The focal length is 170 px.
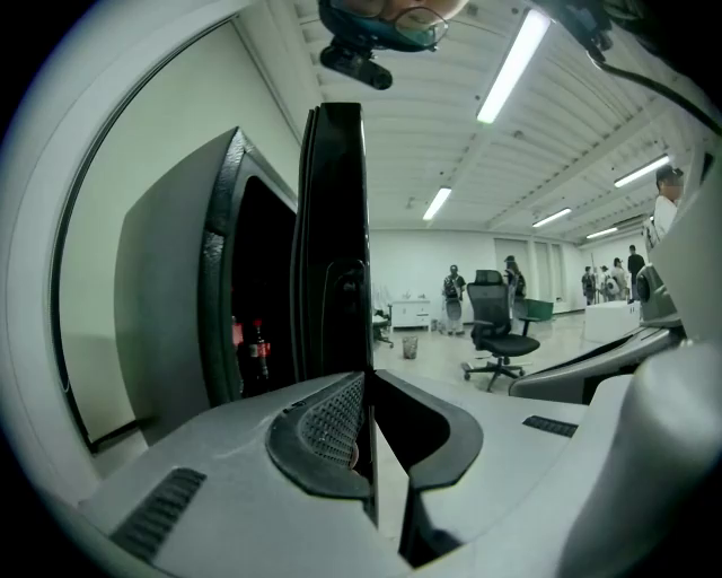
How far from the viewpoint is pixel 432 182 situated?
9.392ft

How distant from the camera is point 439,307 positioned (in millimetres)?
4126

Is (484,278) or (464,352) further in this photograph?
(464,352)

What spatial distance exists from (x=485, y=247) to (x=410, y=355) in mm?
4077

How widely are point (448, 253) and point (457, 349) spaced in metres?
2.765

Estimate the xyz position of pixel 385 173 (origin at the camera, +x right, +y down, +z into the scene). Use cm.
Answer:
(38.8, -204.5, 270.2)

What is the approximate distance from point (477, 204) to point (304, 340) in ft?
16.059

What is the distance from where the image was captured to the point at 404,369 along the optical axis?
2.007 metres

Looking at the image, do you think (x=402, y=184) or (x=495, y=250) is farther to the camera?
(x=495, y=250)

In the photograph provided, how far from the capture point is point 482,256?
424.8 centimetres

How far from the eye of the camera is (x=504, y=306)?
5.261 ft

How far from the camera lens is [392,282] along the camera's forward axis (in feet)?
14.510

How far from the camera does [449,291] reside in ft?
12.232

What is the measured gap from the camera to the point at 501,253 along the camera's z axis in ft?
13.823

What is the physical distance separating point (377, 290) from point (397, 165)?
7.653 ft

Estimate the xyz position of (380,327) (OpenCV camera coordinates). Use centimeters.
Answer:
(32.1, 75.4, 312.1)

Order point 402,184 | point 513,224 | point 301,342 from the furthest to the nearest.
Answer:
1. point 513,224
2. point 402,184
3. point 301,342
